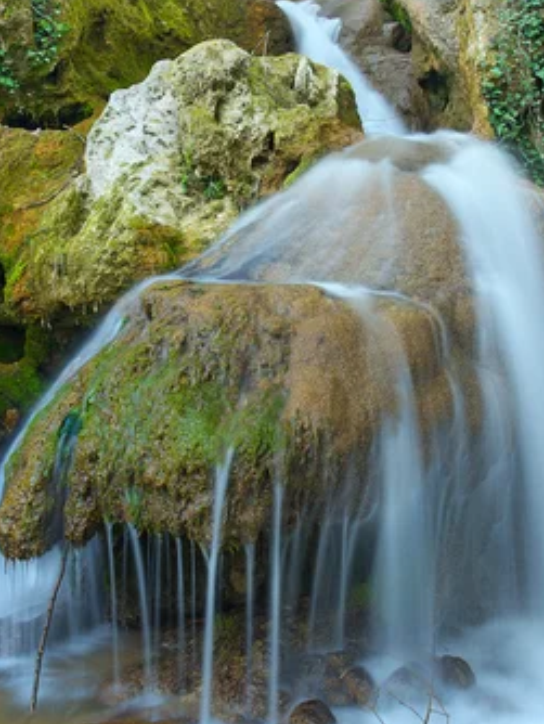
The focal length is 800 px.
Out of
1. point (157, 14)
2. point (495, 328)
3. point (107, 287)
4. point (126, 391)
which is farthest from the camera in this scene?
point (157, 14)

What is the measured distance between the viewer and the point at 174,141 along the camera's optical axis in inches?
257

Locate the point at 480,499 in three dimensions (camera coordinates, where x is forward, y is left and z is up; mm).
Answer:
(4811, -1255, -821)

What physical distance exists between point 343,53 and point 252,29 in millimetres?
1330

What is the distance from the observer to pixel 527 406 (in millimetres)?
4895

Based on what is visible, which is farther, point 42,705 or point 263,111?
point 263,111

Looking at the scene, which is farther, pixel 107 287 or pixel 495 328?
pixel 107 287

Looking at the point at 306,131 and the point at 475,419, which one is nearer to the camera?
the point at 475,419

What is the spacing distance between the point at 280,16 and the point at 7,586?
8.37m

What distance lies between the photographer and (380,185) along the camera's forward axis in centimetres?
577

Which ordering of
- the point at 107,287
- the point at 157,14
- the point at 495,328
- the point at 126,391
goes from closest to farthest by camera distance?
the point at 126,391 < the point at 495,328 < the point at 107,287 < the point at 157,14

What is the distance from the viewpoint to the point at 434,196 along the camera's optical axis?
18.3ft

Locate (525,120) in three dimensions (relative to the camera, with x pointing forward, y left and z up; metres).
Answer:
(7.45, -2.47, 2.36)

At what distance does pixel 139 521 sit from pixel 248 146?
360cm

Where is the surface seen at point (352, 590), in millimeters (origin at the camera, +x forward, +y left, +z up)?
(4580, -457, -1265)

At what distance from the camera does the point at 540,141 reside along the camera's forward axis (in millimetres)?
7353

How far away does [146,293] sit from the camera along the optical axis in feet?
14.8

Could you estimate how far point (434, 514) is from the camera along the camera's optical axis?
4459 mm

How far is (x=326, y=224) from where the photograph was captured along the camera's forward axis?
18.2 ft

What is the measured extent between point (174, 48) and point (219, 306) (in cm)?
586

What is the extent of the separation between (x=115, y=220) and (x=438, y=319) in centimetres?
277

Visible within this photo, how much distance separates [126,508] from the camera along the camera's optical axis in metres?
3.92

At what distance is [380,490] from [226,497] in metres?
0.84
